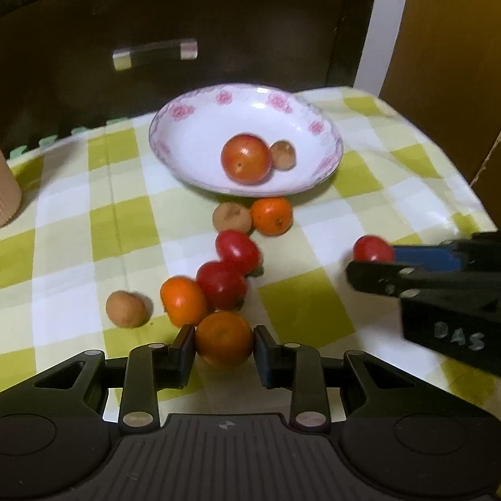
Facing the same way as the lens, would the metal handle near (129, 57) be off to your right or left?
left
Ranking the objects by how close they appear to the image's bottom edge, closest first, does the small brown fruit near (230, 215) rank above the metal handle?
yes
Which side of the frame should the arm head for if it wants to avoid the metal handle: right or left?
right
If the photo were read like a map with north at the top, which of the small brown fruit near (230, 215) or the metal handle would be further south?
the small brown fruit
